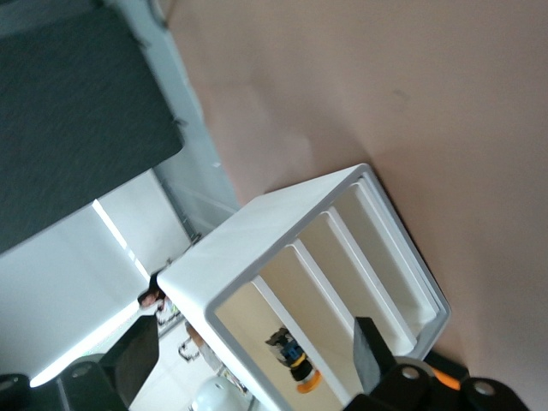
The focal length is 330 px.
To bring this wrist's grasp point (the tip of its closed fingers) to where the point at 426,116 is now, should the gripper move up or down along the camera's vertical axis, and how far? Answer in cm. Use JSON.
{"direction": "up", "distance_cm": 16.4}

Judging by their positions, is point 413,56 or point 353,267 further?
point 353,267

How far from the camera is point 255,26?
0.477m

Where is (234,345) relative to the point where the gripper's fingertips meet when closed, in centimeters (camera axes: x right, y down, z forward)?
(-3.5, 8.4, 19.1)

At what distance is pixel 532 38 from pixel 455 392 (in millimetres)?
289

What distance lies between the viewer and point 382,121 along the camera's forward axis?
1.340 feet

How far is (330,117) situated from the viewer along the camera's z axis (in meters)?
0.470

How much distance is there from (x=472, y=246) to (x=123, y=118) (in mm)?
2758

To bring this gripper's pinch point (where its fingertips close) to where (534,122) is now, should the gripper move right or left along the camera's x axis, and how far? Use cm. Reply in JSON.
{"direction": "right", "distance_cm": 23.8}

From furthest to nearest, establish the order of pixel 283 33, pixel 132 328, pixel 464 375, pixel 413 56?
pixel 464 375, pixel 283 33, pixel 413 56, pixel 132 328

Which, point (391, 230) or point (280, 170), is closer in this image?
point (391, 230)

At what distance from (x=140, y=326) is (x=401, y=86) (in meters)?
0.351

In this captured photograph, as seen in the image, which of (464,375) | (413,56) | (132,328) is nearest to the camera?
(132,328)

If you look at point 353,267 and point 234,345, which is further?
point 353,267

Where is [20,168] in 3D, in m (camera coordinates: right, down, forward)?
(-1.772, -0.283, 2.271)

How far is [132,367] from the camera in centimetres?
12.3

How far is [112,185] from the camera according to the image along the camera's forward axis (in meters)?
2.703

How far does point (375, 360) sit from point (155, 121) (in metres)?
2.980

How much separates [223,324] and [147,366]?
22.5 centimetres

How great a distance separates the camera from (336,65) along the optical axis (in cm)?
41.2

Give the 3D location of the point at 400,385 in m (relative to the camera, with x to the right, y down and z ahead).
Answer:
(0.037, 0.053, 0.099)

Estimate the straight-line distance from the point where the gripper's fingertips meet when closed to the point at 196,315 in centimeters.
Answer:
22.0

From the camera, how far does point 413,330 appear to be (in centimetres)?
51.0

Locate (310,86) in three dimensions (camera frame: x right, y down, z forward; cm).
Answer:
(4.7, -17.3, 46.4)

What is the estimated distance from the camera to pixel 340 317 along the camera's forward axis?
16.97 inches

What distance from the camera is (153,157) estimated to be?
9.383 ft

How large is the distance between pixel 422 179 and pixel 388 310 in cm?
19.0
